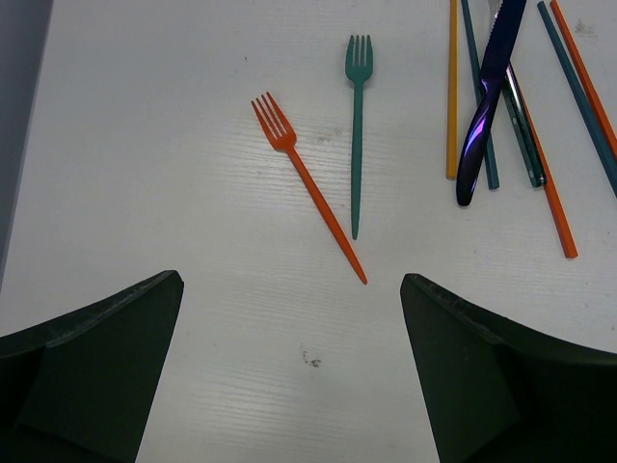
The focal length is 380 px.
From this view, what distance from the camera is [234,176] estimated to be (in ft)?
1.053

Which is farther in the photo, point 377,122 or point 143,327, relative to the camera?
point 377,122

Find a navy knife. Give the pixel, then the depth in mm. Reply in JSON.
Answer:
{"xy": [490, 96], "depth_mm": 298}

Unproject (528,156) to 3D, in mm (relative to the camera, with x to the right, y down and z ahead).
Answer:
(179, -65, 298)

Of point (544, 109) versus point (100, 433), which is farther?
point (544, 109)

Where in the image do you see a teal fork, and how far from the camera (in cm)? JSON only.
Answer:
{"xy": [357, 135], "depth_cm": 31.4}

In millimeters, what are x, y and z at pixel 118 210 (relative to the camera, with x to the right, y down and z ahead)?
(-162, -23, 326)

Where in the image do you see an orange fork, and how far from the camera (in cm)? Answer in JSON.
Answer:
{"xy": [307, 183], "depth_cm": 31.2}

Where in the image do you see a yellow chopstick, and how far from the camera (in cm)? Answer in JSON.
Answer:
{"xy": [451, 87], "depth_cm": 31.3}

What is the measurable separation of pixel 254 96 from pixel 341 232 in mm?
141

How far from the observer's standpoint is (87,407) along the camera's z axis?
0.087 metres

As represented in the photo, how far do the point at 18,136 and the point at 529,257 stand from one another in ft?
1.549

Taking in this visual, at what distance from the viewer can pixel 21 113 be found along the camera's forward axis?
1.183 feet

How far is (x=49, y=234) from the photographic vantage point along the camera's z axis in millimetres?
329

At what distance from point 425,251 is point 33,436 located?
0.277 m

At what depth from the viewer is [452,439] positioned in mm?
99

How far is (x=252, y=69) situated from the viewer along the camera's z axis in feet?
1.081

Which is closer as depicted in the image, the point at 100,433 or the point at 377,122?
the point at 100,433

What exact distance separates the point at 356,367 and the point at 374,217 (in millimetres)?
121

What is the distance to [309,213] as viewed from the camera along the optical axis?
0.313 metres

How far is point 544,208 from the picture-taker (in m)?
0.299
